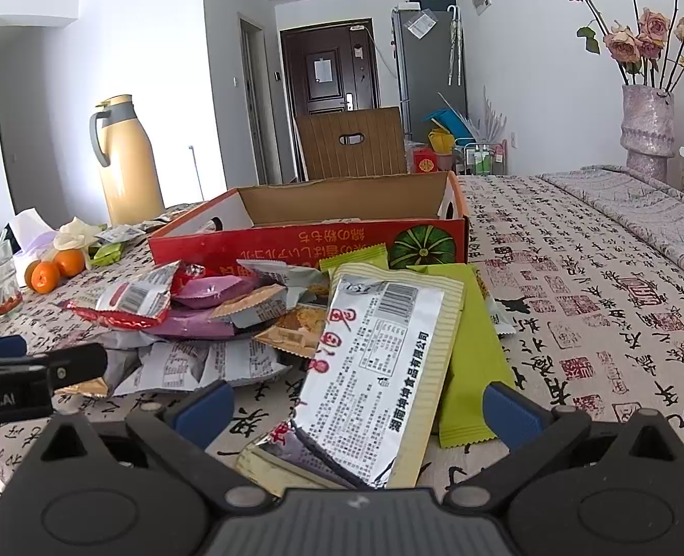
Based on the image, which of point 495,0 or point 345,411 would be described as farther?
point 495,0

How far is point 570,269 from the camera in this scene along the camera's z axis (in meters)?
0.349

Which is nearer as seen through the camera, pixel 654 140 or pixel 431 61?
pixel 654 140

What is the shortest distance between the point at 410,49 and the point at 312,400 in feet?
10.674

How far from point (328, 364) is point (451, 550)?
0.541ft

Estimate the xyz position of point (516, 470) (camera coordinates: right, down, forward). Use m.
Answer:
(0.032, 0.035, 0.059)

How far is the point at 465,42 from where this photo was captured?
2.537 m

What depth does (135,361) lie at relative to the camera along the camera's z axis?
27.9 cm

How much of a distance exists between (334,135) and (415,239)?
1.127 meters

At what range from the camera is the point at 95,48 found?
2.382 meters

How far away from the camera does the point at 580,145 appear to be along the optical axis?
1122mm

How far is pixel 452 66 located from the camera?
2.735 m

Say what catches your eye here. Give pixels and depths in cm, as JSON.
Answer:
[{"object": "green packet", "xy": [472, 360], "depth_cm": 20.6}]

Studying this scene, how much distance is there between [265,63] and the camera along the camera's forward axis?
3.786 meters

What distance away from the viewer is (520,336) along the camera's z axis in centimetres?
26.1

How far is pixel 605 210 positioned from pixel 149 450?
0.647 m

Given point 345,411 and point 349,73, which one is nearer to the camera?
point 345,411

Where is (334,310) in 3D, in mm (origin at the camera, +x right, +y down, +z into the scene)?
(-5, 20, 235)
